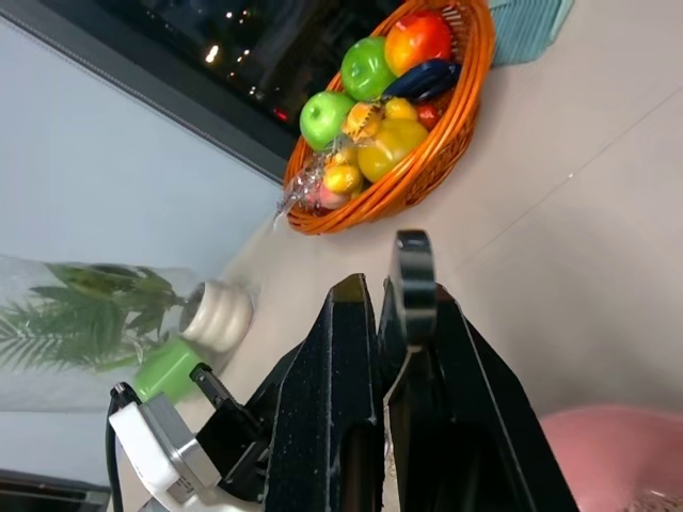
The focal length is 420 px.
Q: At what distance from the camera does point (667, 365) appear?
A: Approximately 193 millimeters
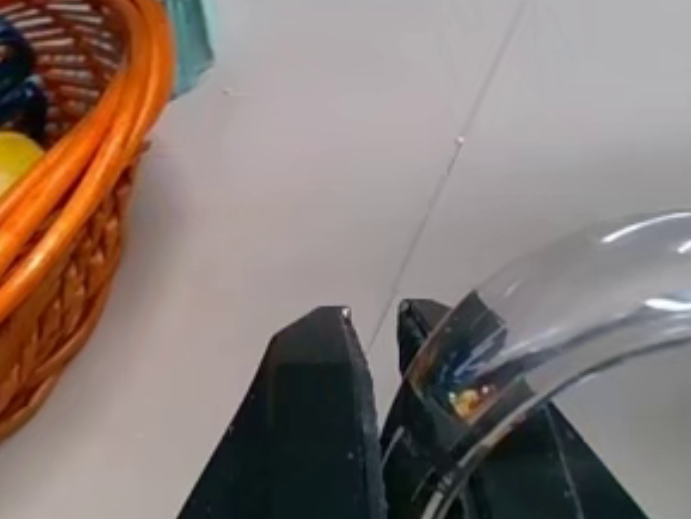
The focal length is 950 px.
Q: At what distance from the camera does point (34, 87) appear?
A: Approximately 315 millimeters
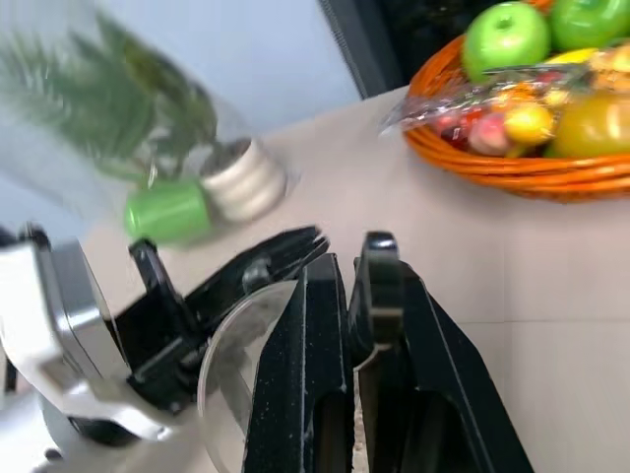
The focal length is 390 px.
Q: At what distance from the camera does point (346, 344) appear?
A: Approximately 63 millimeters
